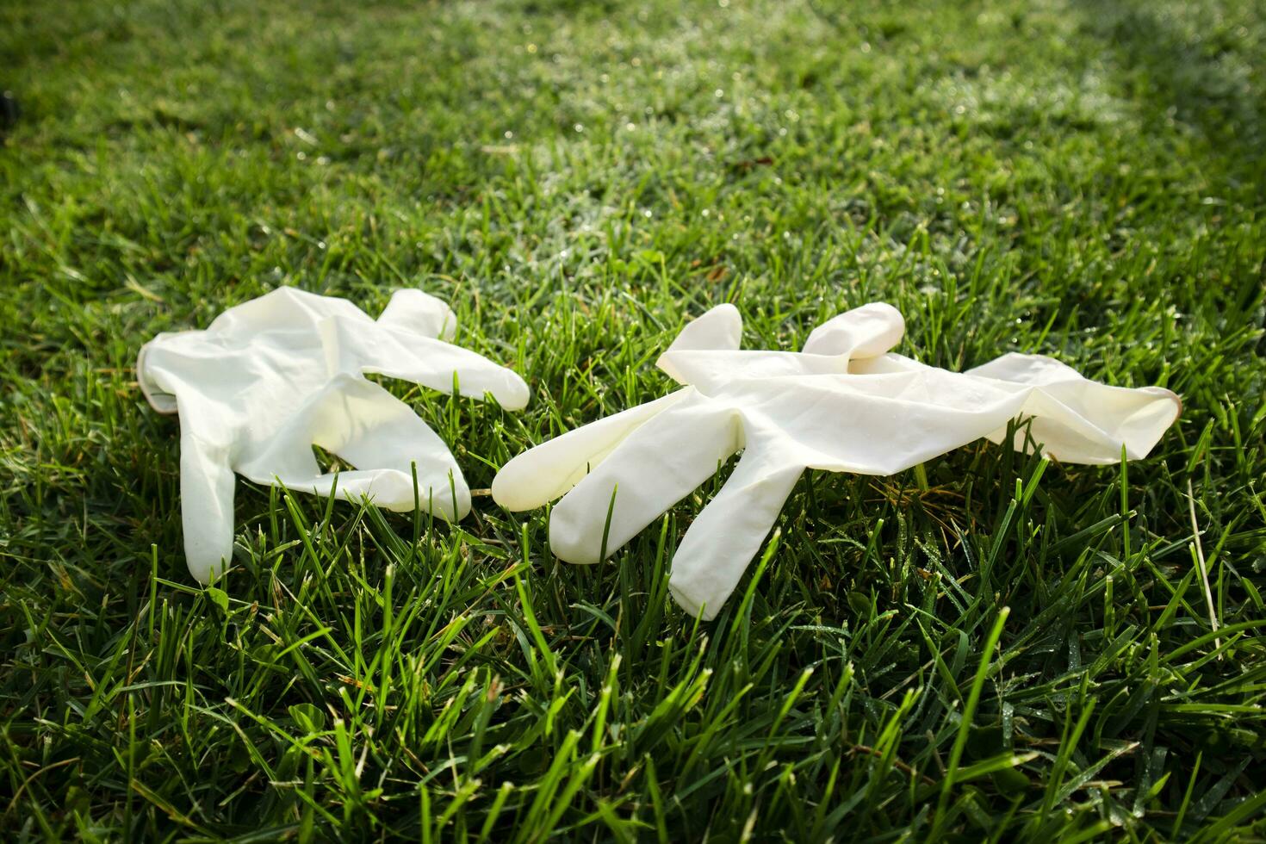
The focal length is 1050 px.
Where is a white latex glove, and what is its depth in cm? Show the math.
Pixel: (802, 434)
Opposite edges: (493, 495), (1171, 394)
Span in the image = √((1171 − 493)² + (495 − 394)²) = 685 px
Actual span ≈ 22.5 cm
Distance = focal length × actual span ÷ span in the image = 1050 × 22.5 ÷ 685 = 34.5 cm
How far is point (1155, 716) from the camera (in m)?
0.299
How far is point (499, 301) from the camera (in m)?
0.485
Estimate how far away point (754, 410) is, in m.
0.345
